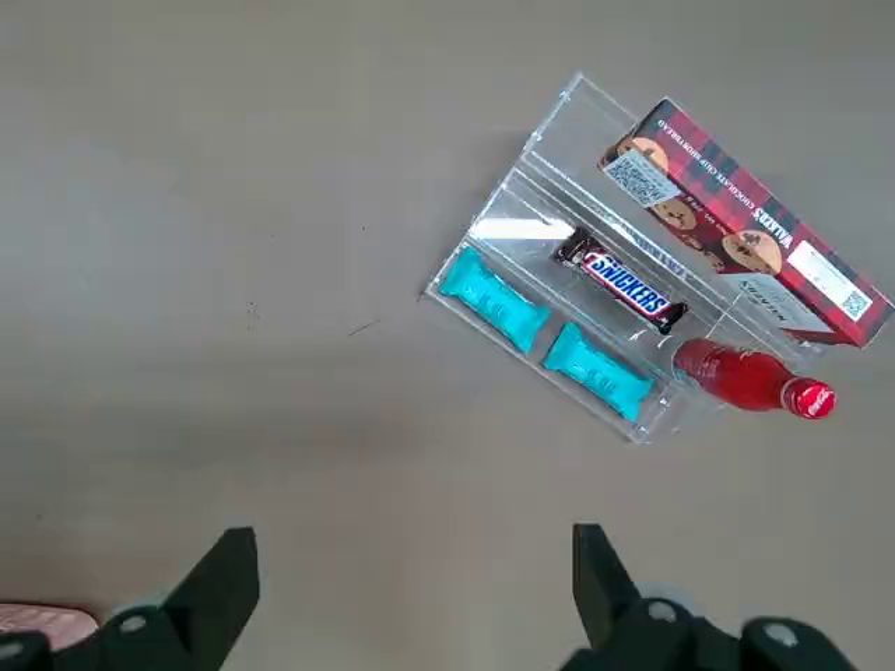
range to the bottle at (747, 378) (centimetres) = 44
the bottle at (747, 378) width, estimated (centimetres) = 5
